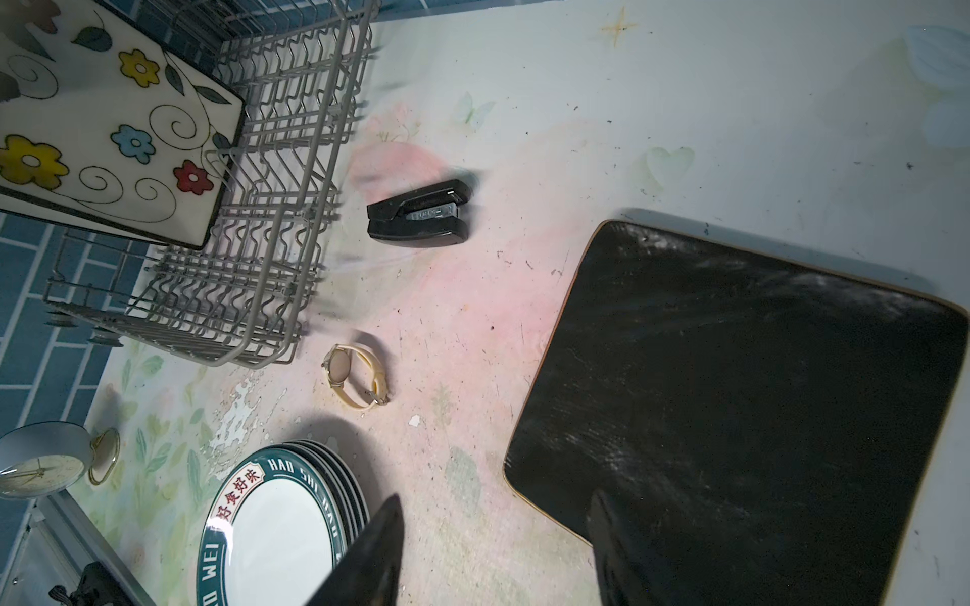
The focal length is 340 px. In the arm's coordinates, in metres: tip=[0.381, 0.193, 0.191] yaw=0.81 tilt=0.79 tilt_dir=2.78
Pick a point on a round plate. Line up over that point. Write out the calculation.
Round plate: at (274, 537)
Spot straight below the gripper: (575, 448)
Error right in the image ~ -0.276 m
Error up in the image ~ -0.086 m
Image right, in the arm's axes = (cos(yaw), sin(yaw)) = (cos(0.81), sin(0.81)) = (0.689, 0.724)
Image up, in the arm's axes = (-sin(yaw), cos(yaw)) = (-0.724, 0.689)
Move = error right * image right + error up * image up = -0.276 * (0.689, 0.724) + (-0.086) * (-0.724, 0.689) = (-0.128, -0.259) m
Goal = tip + move = (0.381, 0.193) + (-0.128, -0.259) = (0.253, -0.066) m
Distance to move = sqrt((-0.128)**2 + (-0.259)**2) = 0.289 m
Lined up before the move (within 0.02 m)? 0.289 >= 0.02, so no
